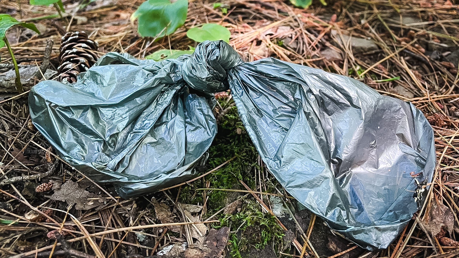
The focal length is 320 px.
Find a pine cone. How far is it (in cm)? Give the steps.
Pixel: (75, 55)
Edges: (64, 80), (85, 32)
Apparent size = √((85 - 64)² + (80 - 32)²) = 52 px
True size ≈ 4.6 cm
Depth = focal length × true size / apparent size = 320 × 4.6 / 52 = 28.3 cm
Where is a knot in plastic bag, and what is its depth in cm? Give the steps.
Pixel: (210, 66)
Edges: (189, 85), (231, 47)
Apparent size = √((231 - 189)² + (85 - 47)²) = 57 px
True size ≈ 3.9 cm
Depth = focal length × true size / apparent size = 320 × 3.9 / 57 = 21.9 cm
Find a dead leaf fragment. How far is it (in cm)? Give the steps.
Pixel: (77, 196)
Edges: (55, 191), (102, 203)
Apparent size = √((102 - 55)² + (203 - 191)²) = 49 px
True size ≈ 3.4 cm
Depth = focal length × true size / apparent size = 320 × 3.4 / 49 = 22.2 cm
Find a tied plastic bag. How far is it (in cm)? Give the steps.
Pixel: (276, 115)
Edges: (31, 96), (434, 164)
Apparent size = √((434 - 31)² + (164 - 96)²) = 409 px
True size ≈ 27.8 cm
Depth = focal length × true size / apparent size = 320 × 27.8 / 409 = 21.8 cm
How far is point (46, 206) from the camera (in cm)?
21.7
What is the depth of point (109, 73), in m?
0.232
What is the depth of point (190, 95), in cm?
24.3
